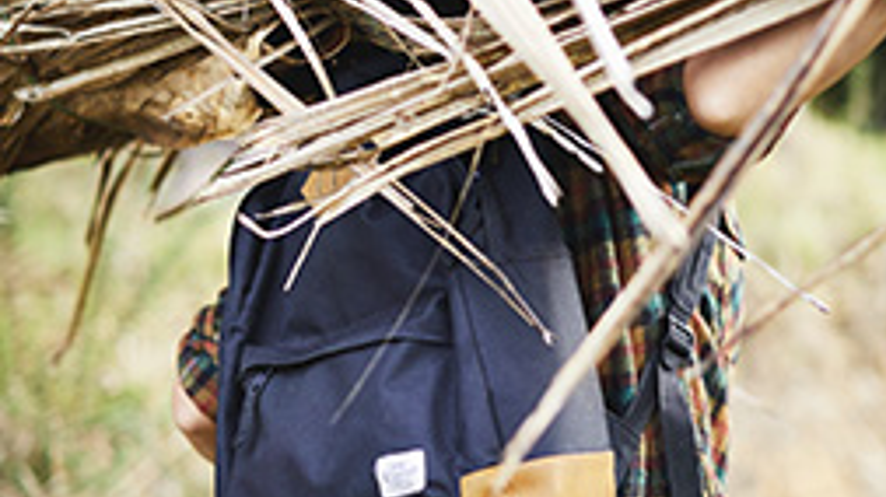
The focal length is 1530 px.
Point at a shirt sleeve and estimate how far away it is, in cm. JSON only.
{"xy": [201, 358], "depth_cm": 148.2}
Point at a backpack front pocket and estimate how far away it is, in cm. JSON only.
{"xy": [341, 439], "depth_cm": 123.0}
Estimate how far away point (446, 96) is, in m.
1.261
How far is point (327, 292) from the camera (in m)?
1.285
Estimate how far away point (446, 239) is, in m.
1.265
